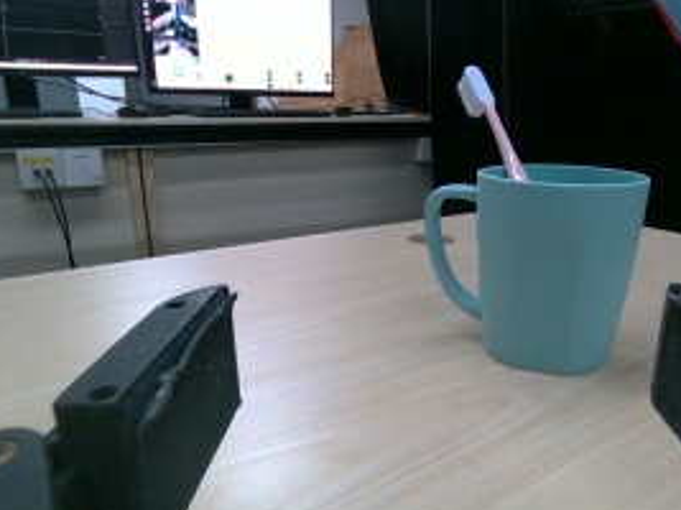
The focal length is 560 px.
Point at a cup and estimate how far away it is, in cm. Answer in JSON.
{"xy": [557, 220], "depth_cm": 25.8}
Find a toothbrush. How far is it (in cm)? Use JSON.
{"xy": [475, 90], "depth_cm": 33.2}
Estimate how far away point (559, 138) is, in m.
1.19
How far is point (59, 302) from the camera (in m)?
0.39
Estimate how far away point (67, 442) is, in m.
0.06
